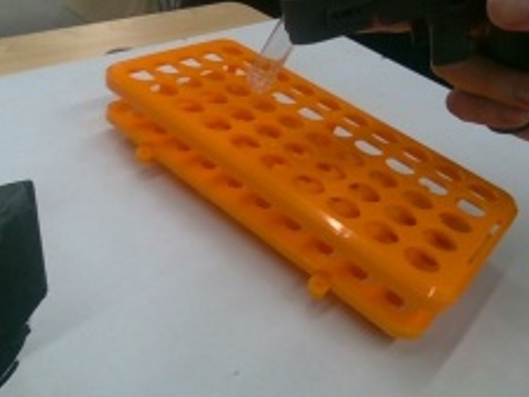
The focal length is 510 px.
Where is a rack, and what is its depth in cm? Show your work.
Location: (327, 191)
Endpoints: (106, 72), (472, 279)
Apparent size = sqrt((472 - 106)**2 + (279 - 72)**2) = 420 px
Real size ~ 24.1 cm
Depth = focal length * real size / apparent size = 510 * 24.1 / 420 = 29.3 cm
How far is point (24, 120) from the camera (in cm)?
34.6
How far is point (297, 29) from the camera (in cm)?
24.1
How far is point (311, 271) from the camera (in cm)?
26.7
